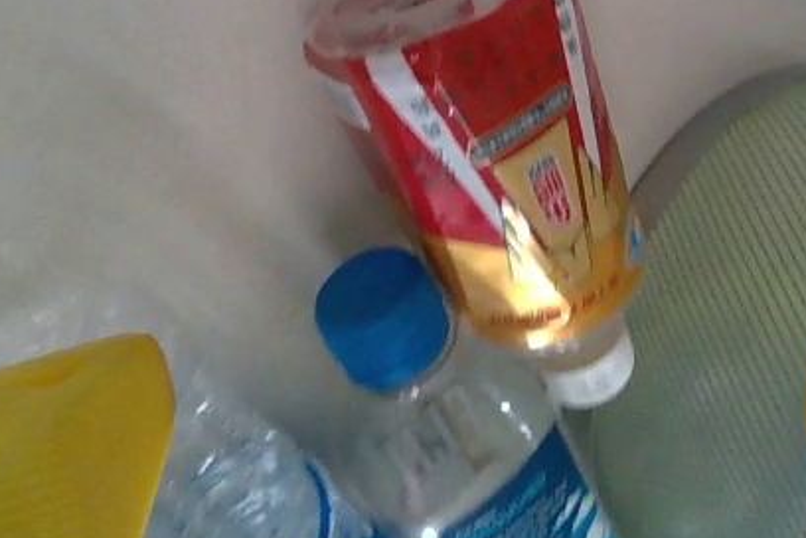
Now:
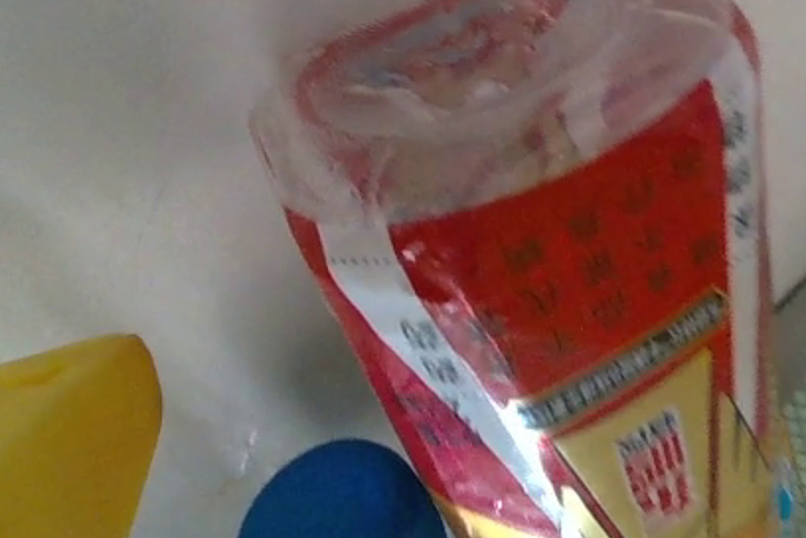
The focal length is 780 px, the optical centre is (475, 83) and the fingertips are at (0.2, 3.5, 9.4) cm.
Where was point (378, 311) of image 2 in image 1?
[399, 99]
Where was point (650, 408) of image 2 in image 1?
[540, 151]
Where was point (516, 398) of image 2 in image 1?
[471, 138]
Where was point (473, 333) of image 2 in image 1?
[446, 101]
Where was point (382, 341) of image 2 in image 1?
[400, 120]
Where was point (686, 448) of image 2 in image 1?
[564, 178]
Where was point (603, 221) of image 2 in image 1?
[500, 43]
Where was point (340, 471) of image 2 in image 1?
[370, 263]
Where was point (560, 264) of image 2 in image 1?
[483, 64]
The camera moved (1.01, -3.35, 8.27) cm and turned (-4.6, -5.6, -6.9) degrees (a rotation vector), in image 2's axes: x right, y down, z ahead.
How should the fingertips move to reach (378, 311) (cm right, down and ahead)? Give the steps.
Match in image 1: (399, 99)
Lens distortion: small
With the camera's turn undone = (399, 99) rotated by (4.6, 5.6, 6.9) degrees = (478, 32)
Disparity in y = 32 - 311 = -279 px
Pixels from centre = 32 - 83 = -51 px
Depth = (focal length * move down - pixels from centre * move ahead) / disparity = (780 * (-3.35) - (-51) * 8.27) / (-279) = (-2613 - (-421.77)) / (-279) = -2191.23 / (-279) = 7.9 cm
Right of the camera = (x - centre x) * depth / focal length = (378 - 475) * 7.9 / 780 = -1.0 cm
Down from the camera = (y - centre y) * depth / focal length = (311 - 83) * 7.9 / 780 = 2.3 cm
Offset = (right, down, depth) - fingertips = (-1.0, 2.3, 7.9) - (0.2, 3.5, 9.4) = (-1.2, -1.2, -1.5) cm
Between the fingers? maybe
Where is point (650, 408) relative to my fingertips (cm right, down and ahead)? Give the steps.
Match in image 1: (540, 151)
Lens distortion: small
With the camera's turn undone = (540, 151) rotated by (4.6, 5.6, 6.9) degrees = (612, 101)
Disparity in y = 101 - 408 = -307 px
Pixels from centre = 101 - 83 = 18 px
Depth = (focal length * move down - pixels from centre * move ahead) / disparity = (780 * (-3.35) - 18 * 8.27) / (-307) = (-2613 - 148.86) / (-307) = -2761.86 / (-307) = 9.0 cm
Right of the camera = (x - centre x) * depth / focal length = (650 - 475) * 9.0 / 780 = 2.0 cm
Down from the camera = (y - centre y) * depth / focal length = (408 - 83) * 9.0 / 780 = 3.8 cm
Offset = (right, down, depth) - fingertips = (2.0, 3.8, 9.0) - (0.2, 3.5, 9.4) = (1.8, 0.3, -0.4) cm
Between the fingers? yes
